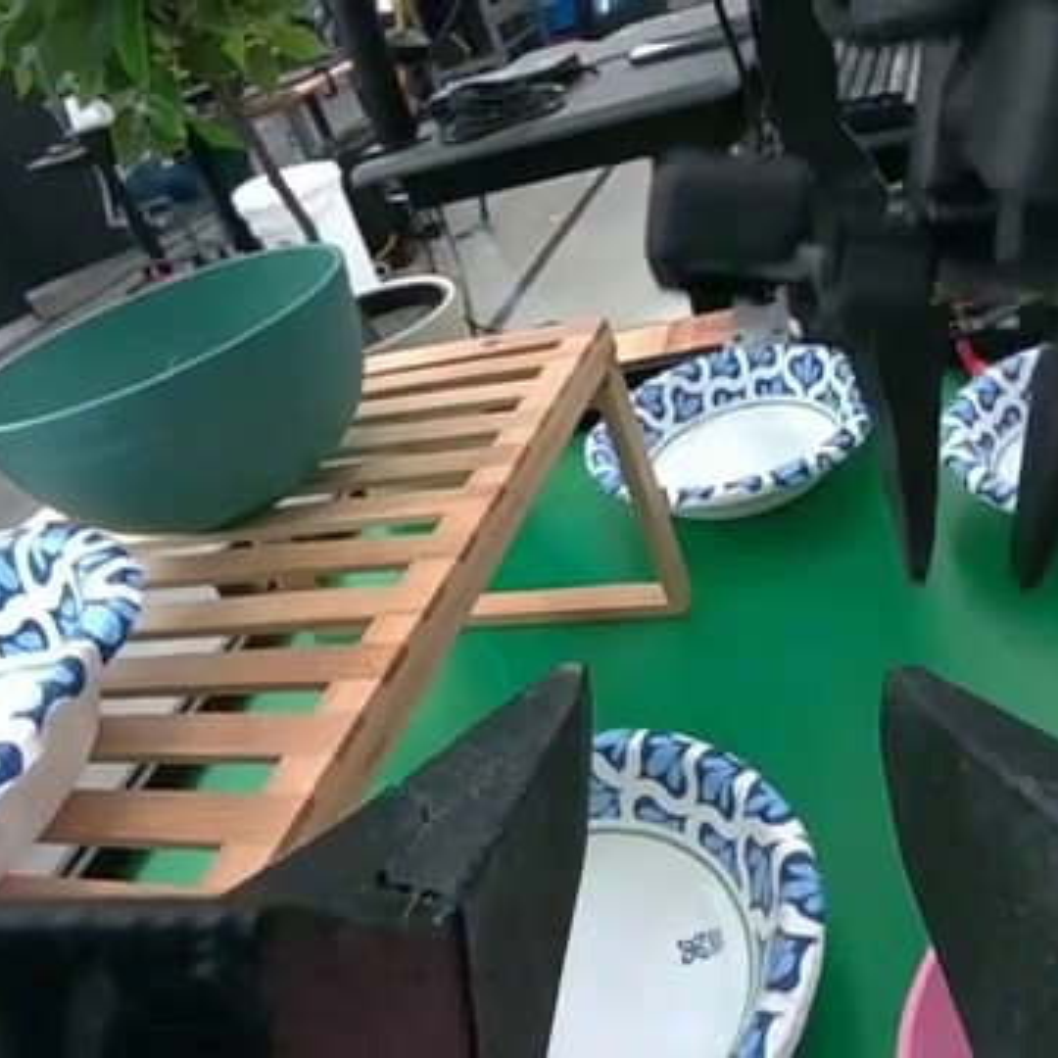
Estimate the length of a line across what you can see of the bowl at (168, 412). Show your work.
Actual size ≈ 12.8 cm
Edge pixels: (17, 486), (359, 328)
Size in the image = √((359 − 17)² + (486 − 328)²) = 377 px
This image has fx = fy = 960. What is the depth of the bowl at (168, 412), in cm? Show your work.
Depth = focal length × actual size / size in the image = 960 × 12.8 / 377 = 32.6 cm
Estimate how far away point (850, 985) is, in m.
0.329
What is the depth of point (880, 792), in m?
0.389
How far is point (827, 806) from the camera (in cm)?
39.0
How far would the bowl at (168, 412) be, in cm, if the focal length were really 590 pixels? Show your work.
Depth = focal length × actual size / size in the image = 590 × 12.8 / 377 = 20.0 cm
